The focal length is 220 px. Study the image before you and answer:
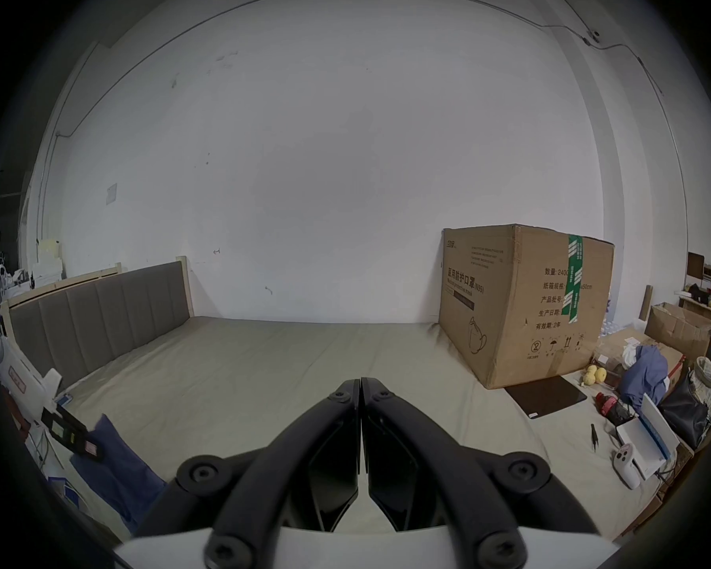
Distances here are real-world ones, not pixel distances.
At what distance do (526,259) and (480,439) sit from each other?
470 mm

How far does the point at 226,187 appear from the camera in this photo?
106.8 centimetres

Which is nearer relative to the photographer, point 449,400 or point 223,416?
point 223,416

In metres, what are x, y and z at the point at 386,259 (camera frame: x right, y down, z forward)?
(0.156, -0.126, 1.102)

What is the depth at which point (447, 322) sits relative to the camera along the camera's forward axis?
0.996 metres

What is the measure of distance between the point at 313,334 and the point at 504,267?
0.831m

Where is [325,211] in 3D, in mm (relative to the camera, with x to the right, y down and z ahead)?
(-152, -361, 1070)

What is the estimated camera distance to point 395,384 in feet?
2.105

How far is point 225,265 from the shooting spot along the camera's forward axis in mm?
1162

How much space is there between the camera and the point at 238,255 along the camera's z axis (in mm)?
1145

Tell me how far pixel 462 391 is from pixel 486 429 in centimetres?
16.6

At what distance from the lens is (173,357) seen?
70.3 cm

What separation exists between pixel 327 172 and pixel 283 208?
0.941 ft

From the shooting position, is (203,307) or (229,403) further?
(203,307)

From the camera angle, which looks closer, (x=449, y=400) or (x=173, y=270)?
(x=449, y=400)

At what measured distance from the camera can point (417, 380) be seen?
65.7 centimetres

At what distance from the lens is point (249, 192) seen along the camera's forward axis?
3.510 feet

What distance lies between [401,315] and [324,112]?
117.1cm

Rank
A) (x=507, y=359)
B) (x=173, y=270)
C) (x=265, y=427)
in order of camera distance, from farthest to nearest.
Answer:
(x=173, y=270)
(x=507, y=359)
(x=265, y=427)

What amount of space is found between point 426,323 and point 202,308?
1359 millimetres

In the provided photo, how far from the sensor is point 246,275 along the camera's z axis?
1.165m

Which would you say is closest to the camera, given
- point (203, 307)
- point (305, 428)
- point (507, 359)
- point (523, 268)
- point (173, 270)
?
point (305, 428)

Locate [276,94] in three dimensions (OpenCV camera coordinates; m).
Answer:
(-0.471, -1.090, 0.937)
